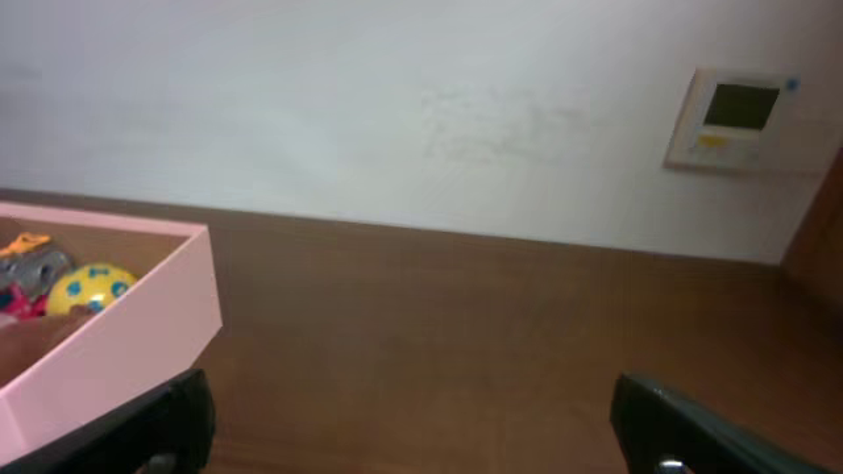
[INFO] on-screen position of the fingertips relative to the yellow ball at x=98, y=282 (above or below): below
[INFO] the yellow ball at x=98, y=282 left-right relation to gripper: left
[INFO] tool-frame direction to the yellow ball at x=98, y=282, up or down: down
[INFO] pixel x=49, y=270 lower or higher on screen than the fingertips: higher
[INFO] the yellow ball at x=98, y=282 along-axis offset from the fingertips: 213 mm
